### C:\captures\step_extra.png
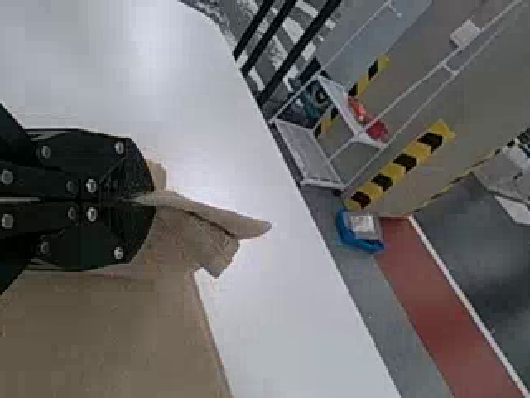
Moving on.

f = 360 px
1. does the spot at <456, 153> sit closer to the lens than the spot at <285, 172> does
nope
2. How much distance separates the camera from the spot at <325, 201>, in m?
2.33
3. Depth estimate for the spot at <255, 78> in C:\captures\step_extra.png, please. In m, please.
2.88
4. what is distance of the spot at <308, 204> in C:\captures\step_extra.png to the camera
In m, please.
2.19
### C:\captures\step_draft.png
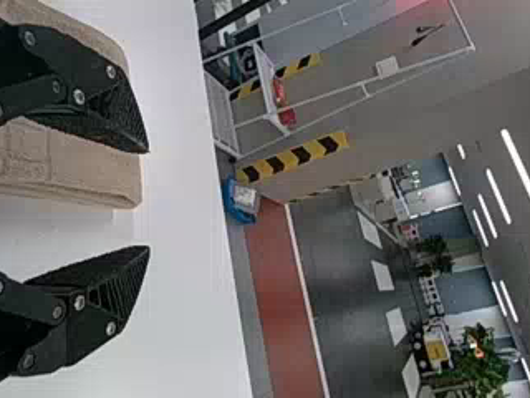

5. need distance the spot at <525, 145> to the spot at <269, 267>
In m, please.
4.68
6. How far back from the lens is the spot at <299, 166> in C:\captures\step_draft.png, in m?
2.40
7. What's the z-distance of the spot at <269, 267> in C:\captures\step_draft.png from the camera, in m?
2.64
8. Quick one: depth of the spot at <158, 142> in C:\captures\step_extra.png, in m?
0.46
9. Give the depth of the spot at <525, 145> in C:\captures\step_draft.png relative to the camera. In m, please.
5.09
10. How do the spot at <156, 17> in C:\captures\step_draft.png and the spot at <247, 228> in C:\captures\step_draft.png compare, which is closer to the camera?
spot at <156, 17> in C:\captures\step_draft.png
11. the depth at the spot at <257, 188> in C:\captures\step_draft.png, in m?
2.70
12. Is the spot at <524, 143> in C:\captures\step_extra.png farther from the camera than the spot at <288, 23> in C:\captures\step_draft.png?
yep
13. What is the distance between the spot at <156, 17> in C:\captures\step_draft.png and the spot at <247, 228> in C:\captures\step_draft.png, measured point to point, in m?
1.99
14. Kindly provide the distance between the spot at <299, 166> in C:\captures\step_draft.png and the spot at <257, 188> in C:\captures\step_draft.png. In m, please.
0.43
